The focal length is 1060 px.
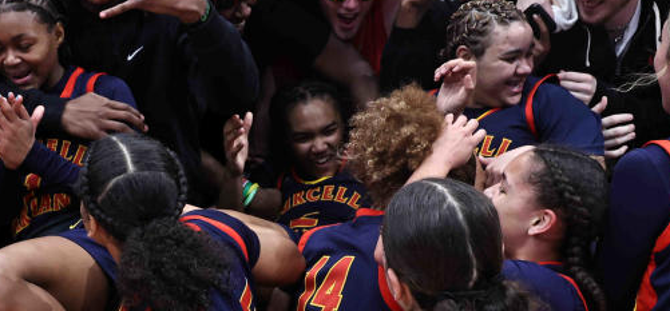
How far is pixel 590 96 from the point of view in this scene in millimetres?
4037

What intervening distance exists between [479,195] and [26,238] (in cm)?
202

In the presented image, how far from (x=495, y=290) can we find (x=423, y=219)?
221 mm

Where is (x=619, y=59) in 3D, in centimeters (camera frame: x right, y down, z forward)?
(112, -38, 436)

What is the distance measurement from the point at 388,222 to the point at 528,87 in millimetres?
1806

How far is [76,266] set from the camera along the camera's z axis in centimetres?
320

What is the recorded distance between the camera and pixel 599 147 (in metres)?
3.85

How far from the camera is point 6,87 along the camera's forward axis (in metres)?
3.91

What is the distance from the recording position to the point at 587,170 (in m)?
3.17

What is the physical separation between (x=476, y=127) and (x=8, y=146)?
5.29 feet

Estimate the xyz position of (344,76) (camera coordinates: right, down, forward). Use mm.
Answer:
(40, -362, 4923)

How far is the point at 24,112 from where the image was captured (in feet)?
11.7

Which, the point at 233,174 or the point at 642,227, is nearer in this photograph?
the point at 642,227

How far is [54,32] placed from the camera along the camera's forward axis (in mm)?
3937

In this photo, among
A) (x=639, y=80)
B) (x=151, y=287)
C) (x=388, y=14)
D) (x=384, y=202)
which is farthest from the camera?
(x=388, y=14)

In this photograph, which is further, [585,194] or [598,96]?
[598,96]

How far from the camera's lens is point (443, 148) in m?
3.41

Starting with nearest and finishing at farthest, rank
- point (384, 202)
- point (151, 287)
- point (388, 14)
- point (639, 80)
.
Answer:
point (151, 287)
point (384, 202)
point (639, 80)
point (388, 14)

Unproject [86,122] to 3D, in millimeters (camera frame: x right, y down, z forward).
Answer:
(-886, -121, 3734)

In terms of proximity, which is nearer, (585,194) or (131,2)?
(585,194)

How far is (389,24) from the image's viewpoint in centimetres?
497

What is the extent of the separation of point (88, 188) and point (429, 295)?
1.10 metres

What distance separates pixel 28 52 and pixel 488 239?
2161mm
